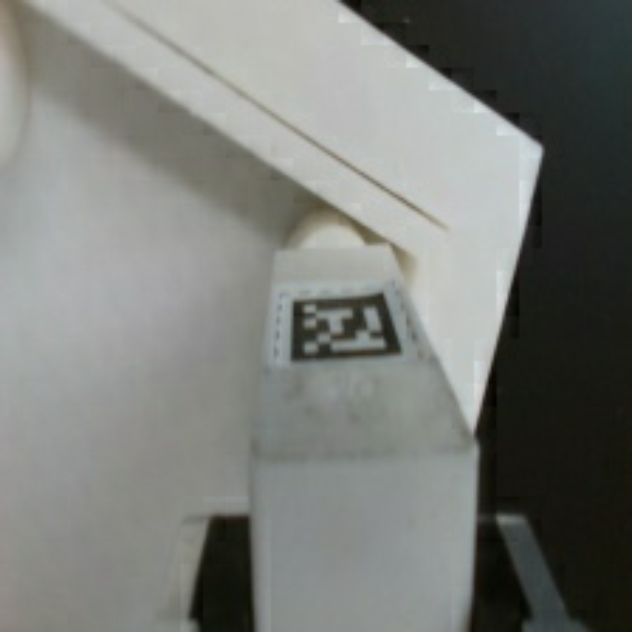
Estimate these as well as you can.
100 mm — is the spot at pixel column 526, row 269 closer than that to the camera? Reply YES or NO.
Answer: NO.
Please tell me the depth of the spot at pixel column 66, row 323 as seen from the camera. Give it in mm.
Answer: 147 mm.
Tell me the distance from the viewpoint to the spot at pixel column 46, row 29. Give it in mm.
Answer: 134 mm.
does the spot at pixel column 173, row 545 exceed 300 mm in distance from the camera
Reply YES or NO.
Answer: NO.
